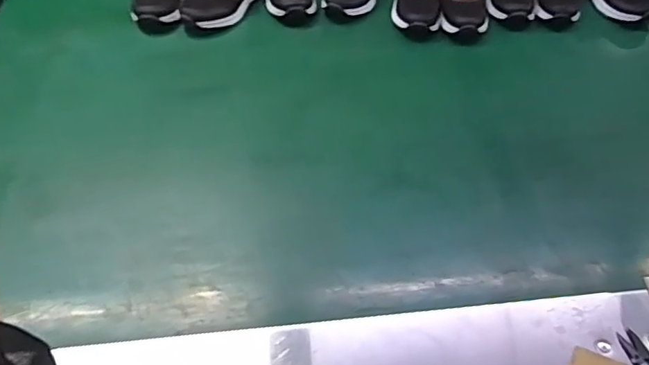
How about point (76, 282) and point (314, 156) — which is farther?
point (314, 156)

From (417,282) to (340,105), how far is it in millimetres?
308

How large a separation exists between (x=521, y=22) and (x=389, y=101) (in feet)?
1.067

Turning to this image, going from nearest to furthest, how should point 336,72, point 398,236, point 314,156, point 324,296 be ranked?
point 324,296, point 398,236, point 314,156, point 336,72

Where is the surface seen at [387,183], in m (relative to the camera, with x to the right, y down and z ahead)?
(0.089, 0.002, 0.731)

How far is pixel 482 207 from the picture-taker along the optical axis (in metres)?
0.701

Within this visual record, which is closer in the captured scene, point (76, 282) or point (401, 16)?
point (76, 282)

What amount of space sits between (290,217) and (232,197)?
81 millimetres

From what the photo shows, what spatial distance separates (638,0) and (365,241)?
0.699 metres

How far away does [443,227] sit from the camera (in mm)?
689

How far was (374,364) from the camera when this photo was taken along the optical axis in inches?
21.52

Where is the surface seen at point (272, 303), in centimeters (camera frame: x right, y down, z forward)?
(-5.9, 14.0, 62.0)

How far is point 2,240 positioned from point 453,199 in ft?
1.771

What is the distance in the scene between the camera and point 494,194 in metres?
0.713

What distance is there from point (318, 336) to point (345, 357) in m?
0.039

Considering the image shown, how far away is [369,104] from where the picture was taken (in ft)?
2.638

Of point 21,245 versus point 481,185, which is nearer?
point 21,245

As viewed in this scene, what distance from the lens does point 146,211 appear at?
0.707 meters

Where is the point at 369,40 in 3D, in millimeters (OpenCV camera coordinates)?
(77, -235, 896)

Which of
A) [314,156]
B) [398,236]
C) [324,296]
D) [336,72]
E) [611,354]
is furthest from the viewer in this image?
[336,72]

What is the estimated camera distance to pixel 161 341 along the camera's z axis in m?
0.584

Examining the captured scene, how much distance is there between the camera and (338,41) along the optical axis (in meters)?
0.898

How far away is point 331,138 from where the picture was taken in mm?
771
